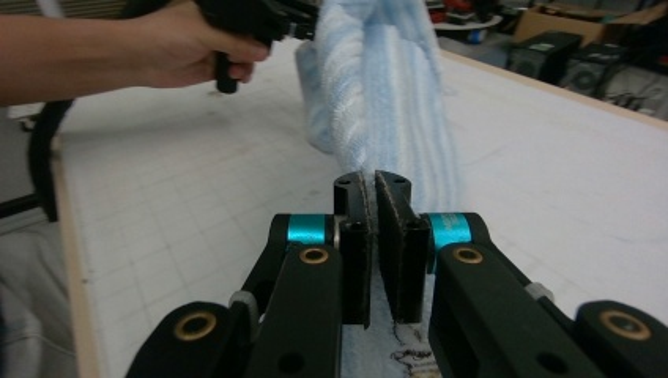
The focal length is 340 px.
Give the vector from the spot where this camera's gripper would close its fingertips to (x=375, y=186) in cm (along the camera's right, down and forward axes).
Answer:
(0.5, -0.7, 0.1)

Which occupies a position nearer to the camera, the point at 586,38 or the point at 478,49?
the point at 586,38

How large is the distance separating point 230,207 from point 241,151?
78mm

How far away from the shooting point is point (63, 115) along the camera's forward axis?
329 millimetres

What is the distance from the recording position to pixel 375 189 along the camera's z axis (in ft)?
0.368

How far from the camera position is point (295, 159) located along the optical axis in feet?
1.023

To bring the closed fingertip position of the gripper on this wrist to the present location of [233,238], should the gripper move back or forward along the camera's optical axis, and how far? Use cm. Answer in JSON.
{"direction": "forward", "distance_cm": 12.6}

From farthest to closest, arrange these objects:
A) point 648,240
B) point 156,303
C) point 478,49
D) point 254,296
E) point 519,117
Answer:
point 478,49 → point 519,117 → point 648,240 → point 156,303 → point 254,296

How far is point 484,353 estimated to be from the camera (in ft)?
0.166

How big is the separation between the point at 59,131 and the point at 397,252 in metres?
0.424

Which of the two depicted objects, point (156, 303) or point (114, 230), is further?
point (114, 230)

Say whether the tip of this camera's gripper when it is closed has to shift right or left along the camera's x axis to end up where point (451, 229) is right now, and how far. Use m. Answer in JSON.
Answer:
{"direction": "right", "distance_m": 0.020}

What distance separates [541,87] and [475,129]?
0.195m

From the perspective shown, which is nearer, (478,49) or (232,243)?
(232,243)

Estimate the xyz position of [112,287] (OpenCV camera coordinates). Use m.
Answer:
(-0.135, 0.061, 0.208)

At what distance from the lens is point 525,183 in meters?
0.282

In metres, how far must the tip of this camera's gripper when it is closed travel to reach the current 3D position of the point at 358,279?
0.034

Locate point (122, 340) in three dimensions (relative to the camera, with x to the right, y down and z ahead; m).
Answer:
(-0.113, 0.082, 0.182)

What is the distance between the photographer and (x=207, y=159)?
0.315 meters

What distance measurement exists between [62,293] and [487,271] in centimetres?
34.7

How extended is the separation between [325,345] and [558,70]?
6.148 feet

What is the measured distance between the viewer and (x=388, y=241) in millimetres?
89

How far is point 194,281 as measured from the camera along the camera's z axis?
0.211 metres

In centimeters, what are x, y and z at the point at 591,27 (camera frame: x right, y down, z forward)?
(153.3, -95.7, 202.0)

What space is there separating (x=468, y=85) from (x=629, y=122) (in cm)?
17.2

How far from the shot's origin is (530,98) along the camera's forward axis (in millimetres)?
407

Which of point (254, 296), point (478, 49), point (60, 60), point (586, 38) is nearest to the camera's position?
point (254, 296)
